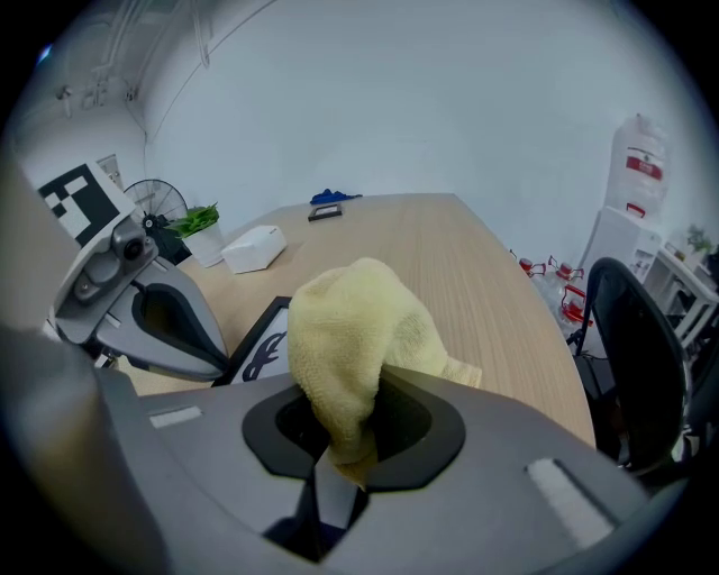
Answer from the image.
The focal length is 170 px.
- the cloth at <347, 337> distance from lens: 75 mm
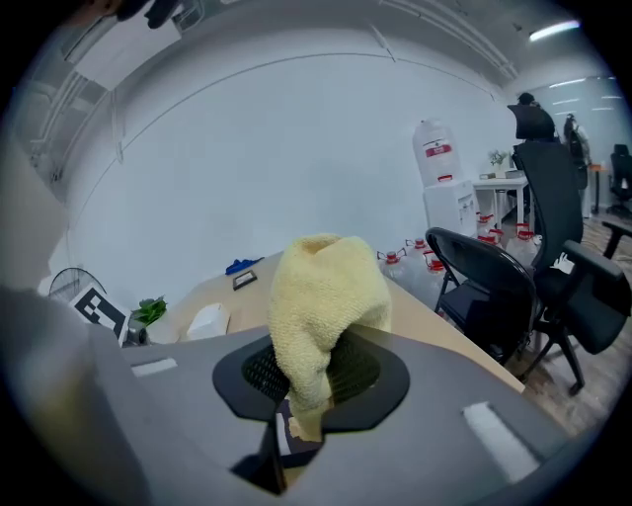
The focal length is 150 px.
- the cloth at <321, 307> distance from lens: 74 mm
